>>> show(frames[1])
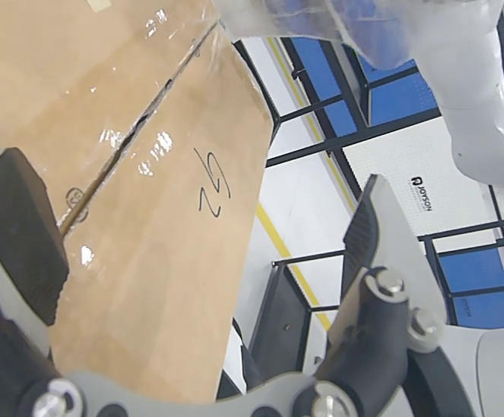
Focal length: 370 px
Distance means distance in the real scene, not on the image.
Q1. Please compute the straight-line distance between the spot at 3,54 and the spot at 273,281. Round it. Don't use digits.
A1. one hundred eighty-five centimetres

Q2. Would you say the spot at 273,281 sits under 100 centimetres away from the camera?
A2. no

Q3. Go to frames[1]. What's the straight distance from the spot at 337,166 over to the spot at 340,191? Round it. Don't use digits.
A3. twenty-six centimetres

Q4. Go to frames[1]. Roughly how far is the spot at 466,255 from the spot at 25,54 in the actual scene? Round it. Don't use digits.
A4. three hundred ninety-four centimetres

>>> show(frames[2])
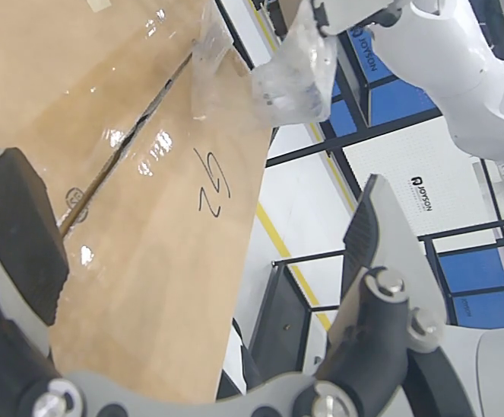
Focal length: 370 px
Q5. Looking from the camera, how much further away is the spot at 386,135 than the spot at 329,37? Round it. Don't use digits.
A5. two hundred ninety-five centimetres

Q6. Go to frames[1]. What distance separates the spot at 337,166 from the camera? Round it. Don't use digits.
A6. three hundred forty-six centimetres

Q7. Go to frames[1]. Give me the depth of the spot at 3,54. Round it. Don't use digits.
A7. twelve centimetres

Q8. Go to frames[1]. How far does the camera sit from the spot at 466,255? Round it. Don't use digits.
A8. three hundred fifty-one centimetres

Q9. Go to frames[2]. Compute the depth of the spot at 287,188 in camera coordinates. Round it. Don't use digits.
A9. two hundred forty-seven centimetres

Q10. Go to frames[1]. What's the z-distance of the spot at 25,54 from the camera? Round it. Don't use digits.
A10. twelve centimetres

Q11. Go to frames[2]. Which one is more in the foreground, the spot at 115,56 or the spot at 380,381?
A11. the spot at 380,381

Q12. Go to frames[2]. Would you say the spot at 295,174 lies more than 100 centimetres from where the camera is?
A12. yes

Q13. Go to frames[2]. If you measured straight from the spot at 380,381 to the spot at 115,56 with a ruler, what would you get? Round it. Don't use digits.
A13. eighteen centimetres

